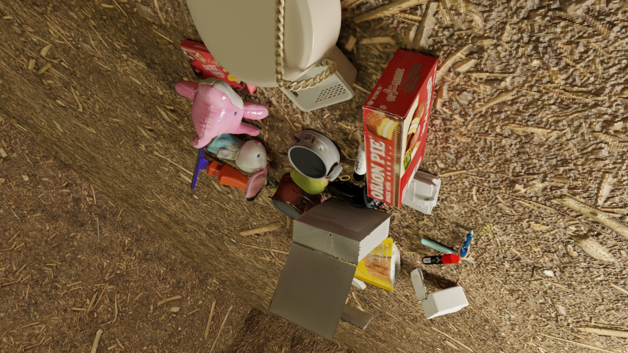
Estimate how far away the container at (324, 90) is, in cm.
69.4
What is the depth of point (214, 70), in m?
0.83
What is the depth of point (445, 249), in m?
1.01
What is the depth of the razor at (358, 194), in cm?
96.1
